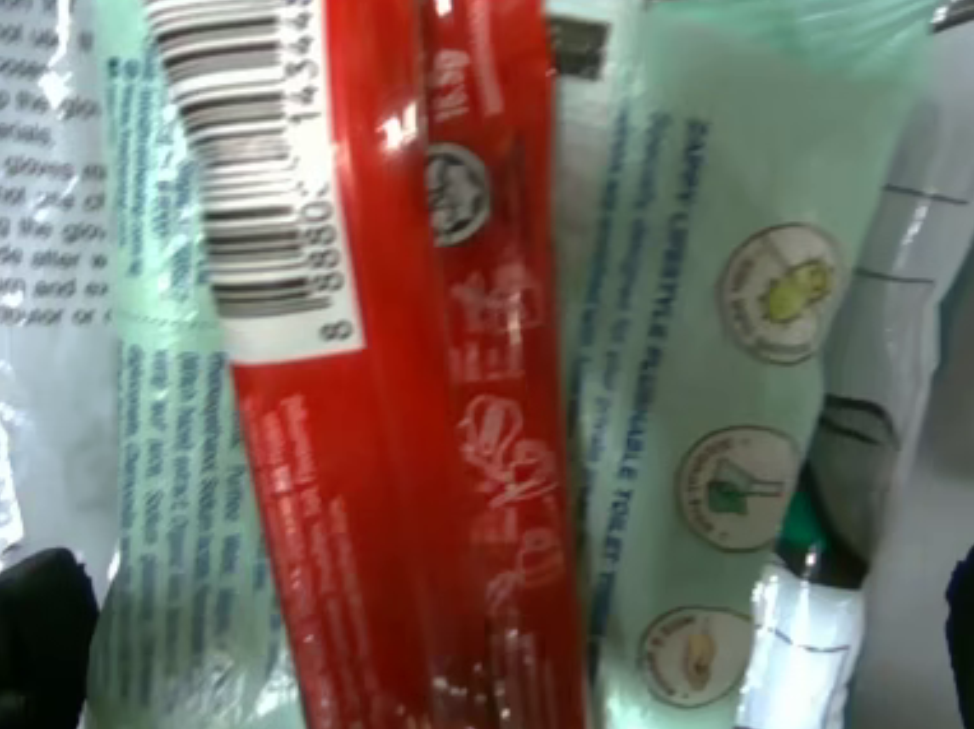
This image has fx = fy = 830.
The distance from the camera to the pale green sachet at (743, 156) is 7.3 centimeters.
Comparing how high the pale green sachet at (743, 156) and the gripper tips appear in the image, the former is higher.
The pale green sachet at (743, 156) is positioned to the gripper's right.
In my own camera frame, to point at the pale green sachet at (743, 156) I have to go up.
